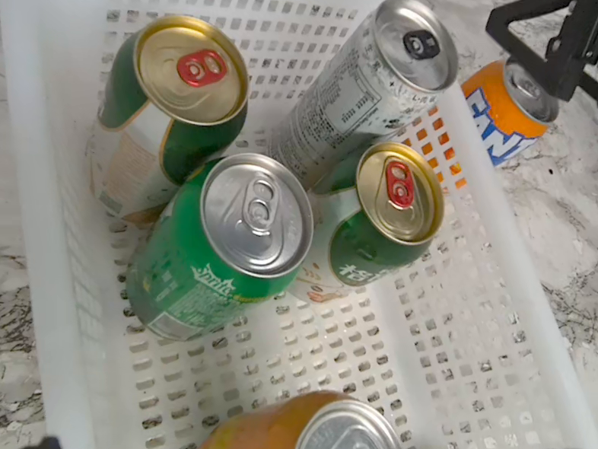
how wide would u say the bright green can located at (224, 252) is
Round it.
6 centimeters

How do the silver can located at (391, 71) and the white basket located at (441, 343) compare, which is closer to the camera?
the silver can

